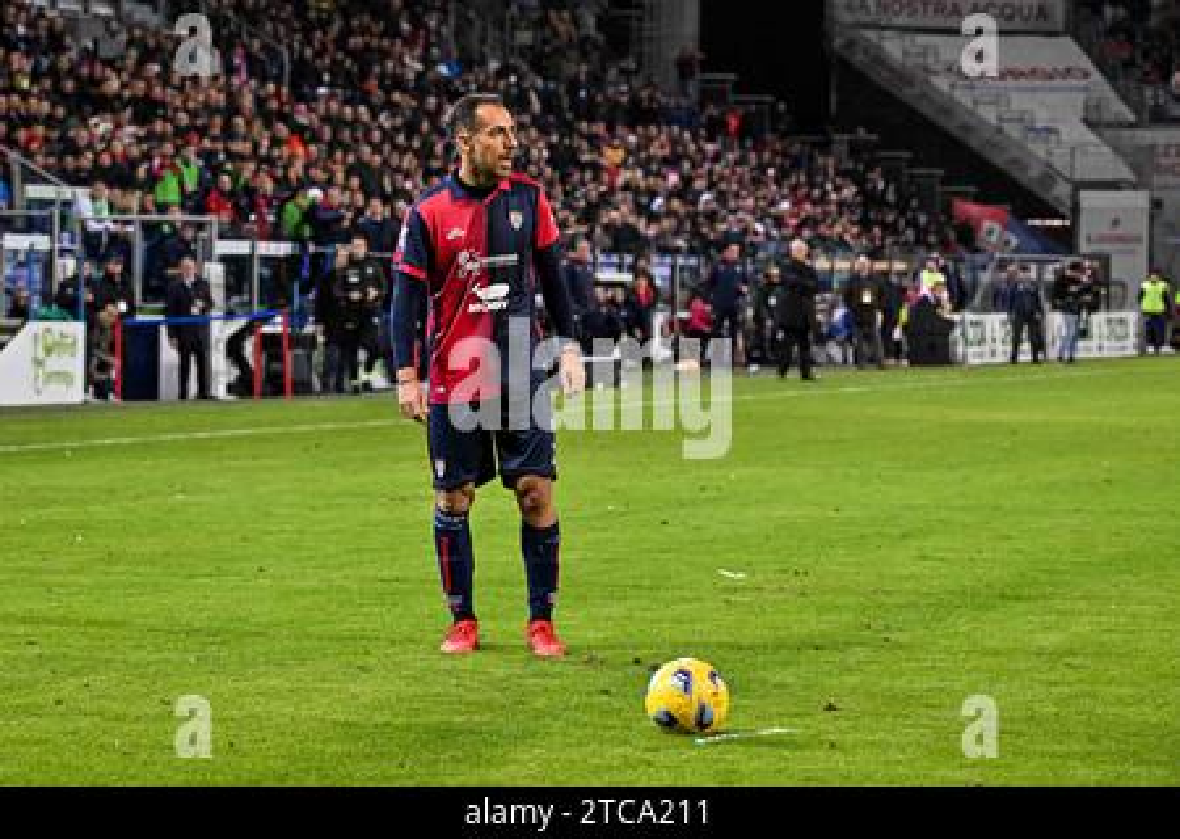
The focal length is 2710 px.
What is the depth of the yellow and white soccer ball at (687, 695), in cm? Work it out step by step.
Opposite edges: (644, 696), (730, 696)
Physical size ≈ 32.3 cm
Apparent size = 730 − 644 = 86 px
Distance from the camera = focal length × physical size ÷ apparent size = 2710 × 32.3 ÷ 86 = 1017.8 cm
